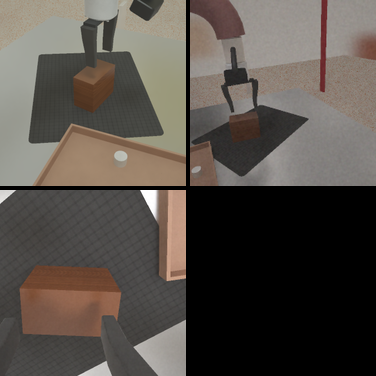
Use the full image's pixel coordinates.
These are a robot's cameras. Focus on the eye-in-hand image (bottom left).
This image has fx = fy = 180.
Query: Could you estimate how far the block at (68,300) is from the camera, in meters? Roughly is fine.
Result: 0.16 m
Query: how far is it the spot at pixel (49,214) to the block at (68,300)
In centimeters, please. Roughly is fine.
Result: 11 cm
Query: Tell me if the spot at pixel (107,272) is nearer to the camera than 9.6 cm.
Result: no
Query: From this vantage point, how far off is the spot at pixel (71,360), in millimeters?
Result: 283 mm
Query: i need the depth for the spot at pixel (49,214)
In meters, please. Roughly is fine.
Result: 0.20 m
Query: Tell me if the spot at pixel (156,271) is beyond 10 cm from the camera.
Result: yes
